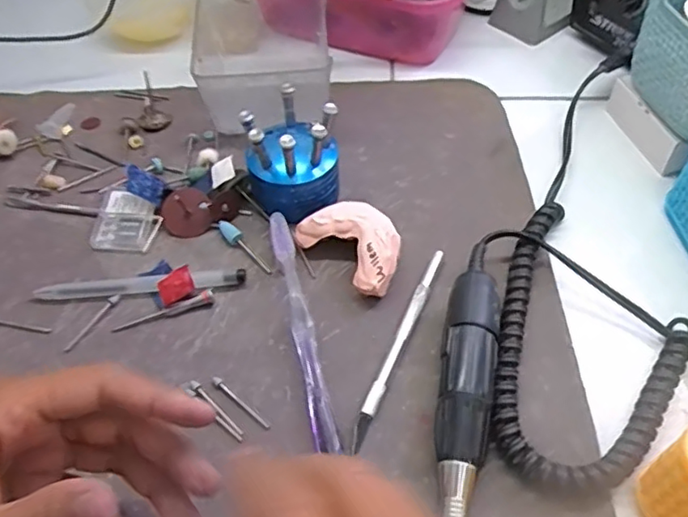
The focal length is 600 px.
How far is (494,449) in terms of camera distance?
0.297m

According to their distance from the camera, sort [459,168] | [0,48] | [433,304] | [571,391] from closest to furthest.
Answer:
[571,391] < [433,304] < [459,168] < [0,48]

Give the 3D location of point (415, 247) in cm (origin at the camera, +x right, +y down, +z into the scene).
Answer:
(4.6, -0.7, 38.1)

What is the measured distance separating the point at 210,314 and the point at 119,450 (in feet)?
0.373

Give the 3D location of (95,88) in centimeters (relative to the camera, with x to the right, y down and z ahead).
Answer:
(-20.8, -14.2, 49.9)

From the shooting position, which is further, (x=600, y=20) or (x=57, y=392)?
(x=600, y=20)

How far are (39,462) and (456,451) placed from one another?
0.588 feet

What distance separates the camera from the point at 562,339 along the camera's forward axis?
0.333 meters

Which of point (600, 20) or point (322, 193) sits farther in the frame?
point (600, 20)

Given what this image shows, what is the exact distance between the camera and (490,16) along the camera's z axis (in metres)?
0.538

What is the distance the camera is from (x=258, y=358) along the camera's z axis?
0.333 m

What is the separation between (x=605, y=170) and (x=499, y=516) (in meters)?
0.262

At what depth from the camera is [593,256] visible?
0.389m

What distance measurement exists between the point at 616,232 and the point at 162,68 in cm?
39.4

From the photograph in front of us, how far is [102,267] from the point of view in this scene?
374mm

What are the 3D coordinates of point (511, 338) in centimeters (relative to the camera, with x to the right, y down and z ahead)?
(9.2, 4.4, 32.6)

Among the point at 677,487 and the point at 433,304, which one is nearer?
the point at 677,487

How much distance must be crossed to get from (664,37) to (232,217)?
0.298 m

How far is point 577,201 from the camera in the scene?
0.405 meters

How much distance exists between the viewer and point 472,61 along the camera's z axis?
1.729 ft

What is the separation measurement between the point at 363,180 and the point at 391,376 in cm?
15.2

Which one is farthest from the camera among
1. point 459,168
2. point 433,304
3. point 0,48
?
point 0,48

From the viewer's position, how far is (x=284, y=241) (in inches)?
14.51
